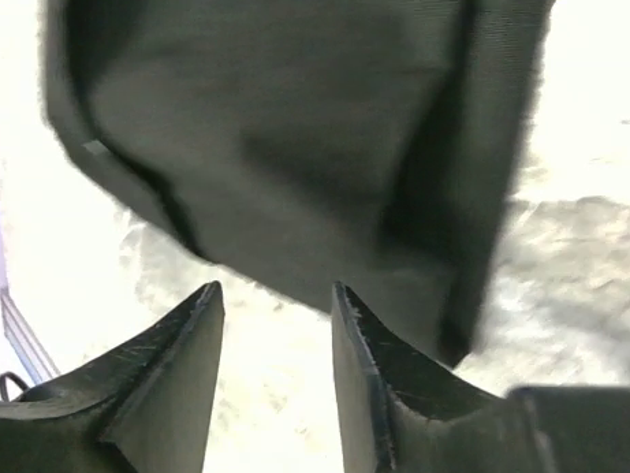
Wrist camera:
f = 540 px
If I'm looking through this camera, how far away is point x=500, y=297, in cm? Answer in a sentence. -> Seen from the camera, point x=500, y=297 lies at a depth of 15.7 cm.
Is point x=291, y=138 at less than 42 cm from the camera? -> yes
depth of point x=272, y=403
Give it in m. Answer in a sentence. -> Point x=272, y=403 lies at roughly 0.259 m from the camera.
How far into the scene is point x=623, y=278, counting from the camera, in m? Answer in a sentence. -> From where the picture was taken, point x=623, y=278 is about 0.132 m away.
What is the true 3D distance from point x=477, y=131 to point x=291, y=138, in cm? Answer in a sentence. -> A straight line from point x=477, y=131 to point x=291, y=138 would be 5.8 cm long.
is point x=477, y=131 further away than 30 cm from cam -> no
